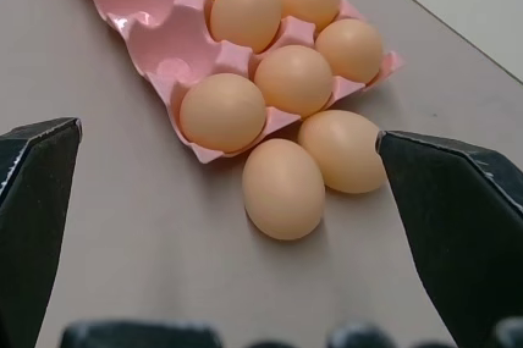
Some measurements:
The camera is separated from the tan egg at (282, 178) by 21.2 centimetres.
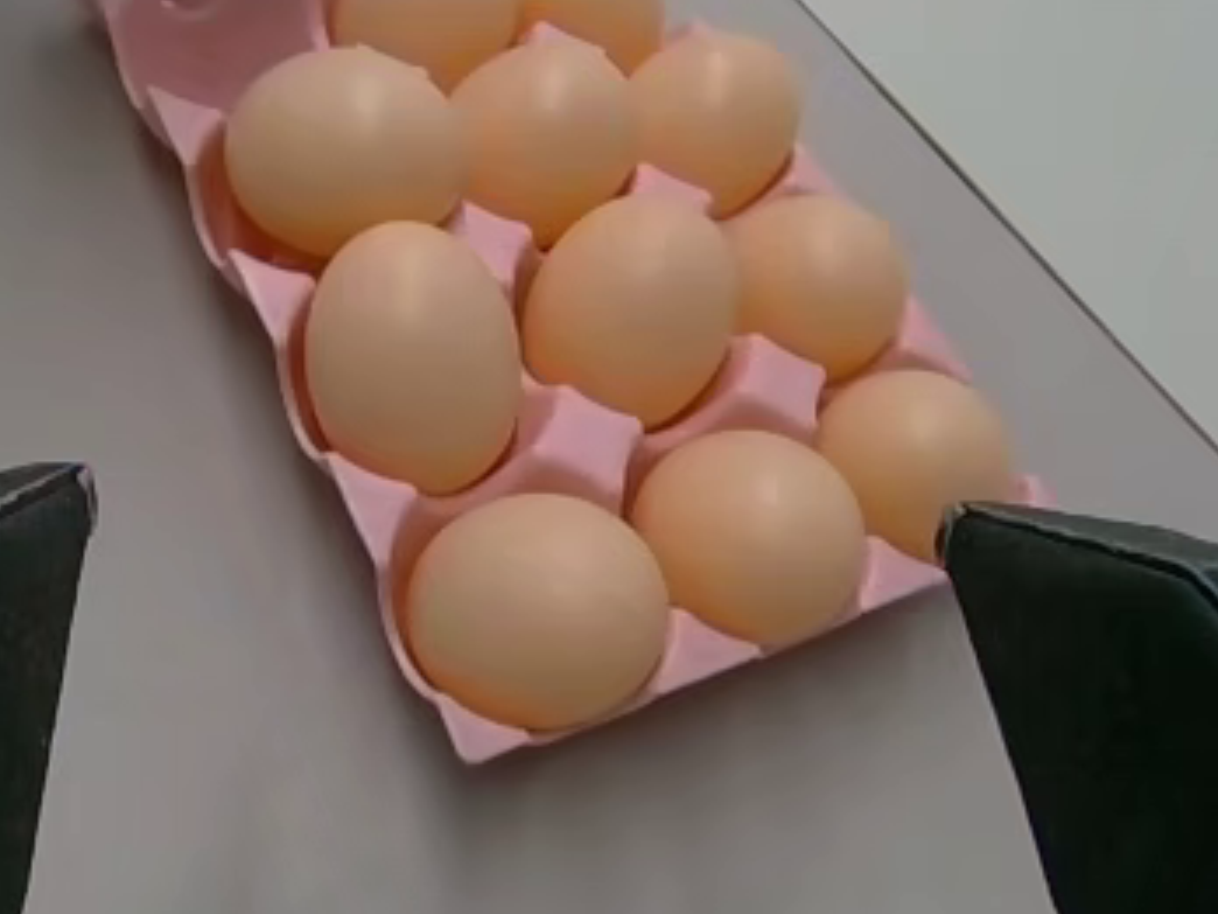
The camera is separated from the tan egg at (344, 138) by 25.9 centimetres.
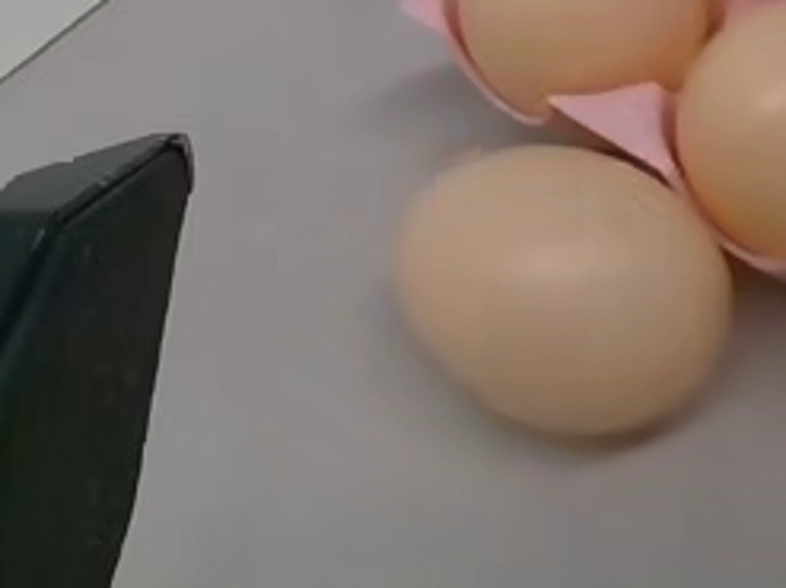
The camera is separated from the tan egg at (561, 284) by 16.0 centimetres.
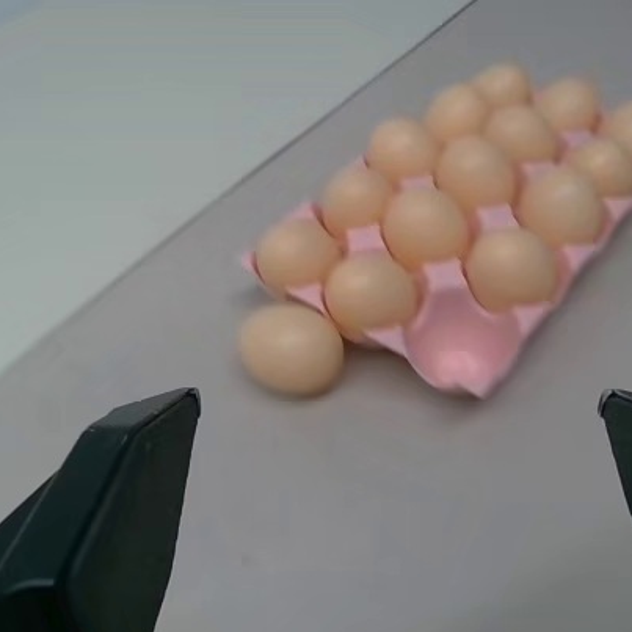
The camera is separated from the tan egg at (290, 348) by 25.5 centimetres.
